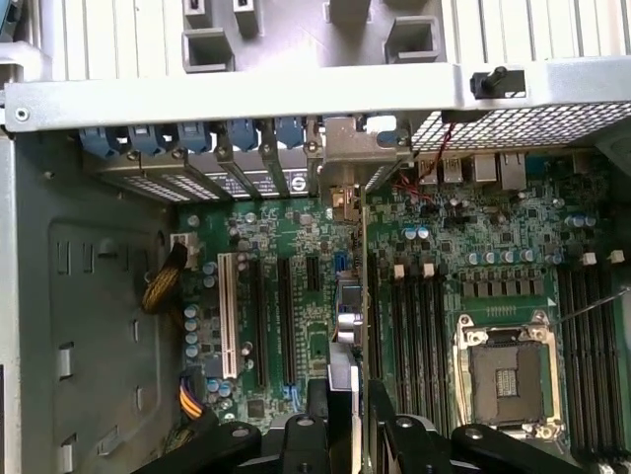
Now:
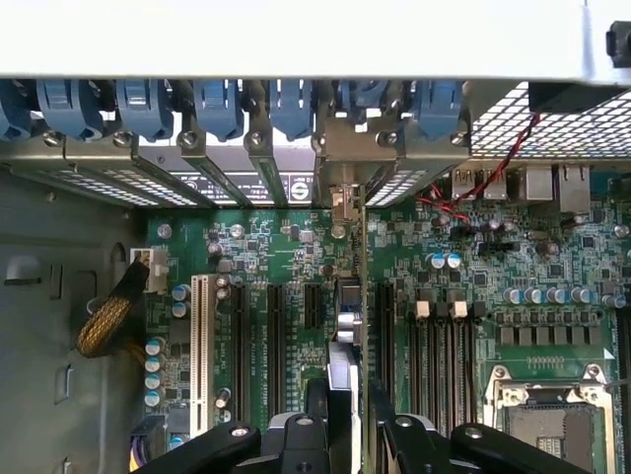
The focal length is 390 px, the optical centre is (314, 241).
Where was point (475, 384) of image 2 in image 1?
[445, 330]
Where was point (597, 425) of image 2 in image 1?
[544, 357]
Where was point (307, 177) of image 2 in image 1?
[303, 172]
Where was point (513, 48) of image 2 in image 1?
[414, 92]
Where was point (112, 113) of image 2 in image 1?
[170, 136]
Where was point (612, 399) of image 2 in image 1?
[555, 337]
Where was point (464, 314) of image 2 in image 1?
[432, 273]
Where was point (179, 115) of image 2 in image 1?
[215, 135]
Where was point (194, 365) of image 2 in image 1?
[223, 324]
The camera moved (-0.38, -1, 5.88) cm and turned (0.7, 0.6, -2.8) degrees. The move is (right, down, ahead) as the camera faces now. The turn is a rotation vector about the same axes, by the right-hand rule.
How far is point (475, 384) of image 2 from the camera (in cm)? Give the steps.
Match in image 1: (445, 330)
Lens distortion: small
Corrected for the turn = (445, 330) rotated by (-0.7, -0.6, 2.8) degrees = (436, 341)
Shift in y = 341 - 384 = -43 px
Pixels from centre = 341 - 241 = 100 px
Depth = (focal length * move down - pixels from centre * move ahead) / shift = (390 * (-1) - 100 * 5.88) / (-43) = (-390 - 588) / (-43) = -978 / (-43) = 22.7 cm
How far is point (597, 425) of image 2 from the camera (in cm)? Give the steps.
Match in image 1: (544, 357)
Lens distortion: small
Corrected for the turn = (544, 357) rotated by (-0.7, -0.6, 2.8) degrees = (533, 372)
Shift in x = 533 - 597 = -64 px
Pixels from centre = 533 - 314 = 219 px
Depth = (focal length * move right - pixels from centre * move ahead) / shift = (390 * (-0.38) - 219 * 5.88) / (-64) = (-148.2 - 1287.72) / (-64) = -1435.92 / (-64) = 22.4 cm
